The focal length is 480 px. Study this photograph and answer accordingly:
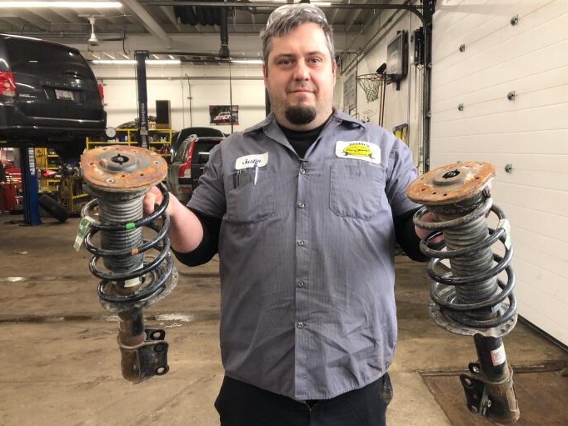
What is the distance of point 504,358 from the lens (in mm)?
1128

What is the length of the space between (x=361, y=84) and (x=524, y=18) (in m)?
6.54

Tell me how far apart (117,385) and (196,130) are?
1022cm

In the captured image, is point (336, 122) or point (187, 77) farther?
point (187, 77)

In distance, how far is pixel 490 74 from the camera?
4372mm

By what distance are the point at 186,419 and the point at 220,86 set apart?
14585mm

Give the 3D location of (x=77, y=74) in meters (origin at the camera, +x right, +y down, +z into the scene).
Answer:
(-2.75, -1.85, 6.55)

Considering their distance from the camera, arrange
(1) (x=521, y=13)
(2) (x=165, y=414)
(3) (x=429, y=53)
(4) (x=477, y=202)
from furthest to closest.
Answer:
(3) (x=429, y=53), (1) (x=521, y=13), (2) (x=165, y=414), (4) (x=477, y=202)

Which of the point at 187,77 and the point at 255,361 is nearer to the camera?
the point at 255,361

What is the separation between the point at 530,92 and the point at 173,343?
3.34 m

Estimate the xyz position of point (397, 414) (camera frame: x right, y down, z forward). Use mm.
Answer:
(626, 1109, 2631)

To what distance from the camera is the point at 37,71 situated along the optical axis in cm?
609

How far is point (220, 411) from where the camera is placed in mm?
1503

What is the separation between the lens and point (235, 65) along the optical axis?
632 inches

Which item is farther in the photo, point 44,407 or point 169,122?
point 169,122

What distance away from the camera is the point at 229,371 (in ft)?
4.68

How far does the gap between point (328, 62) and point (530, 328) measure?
10.8 ft

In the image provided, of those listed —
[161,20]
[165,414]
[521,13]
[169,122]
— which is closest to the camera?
[165,414]

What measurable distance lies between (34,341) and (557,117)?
13.8 feet

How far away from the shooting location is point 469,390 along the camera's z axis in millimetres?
1211

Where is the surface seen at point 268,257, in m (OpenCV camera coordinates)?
(-0.04, 0.13, 1.37)

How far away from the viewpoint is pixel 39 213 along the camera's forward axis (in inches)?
384

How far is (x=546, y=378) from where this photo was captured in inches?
117
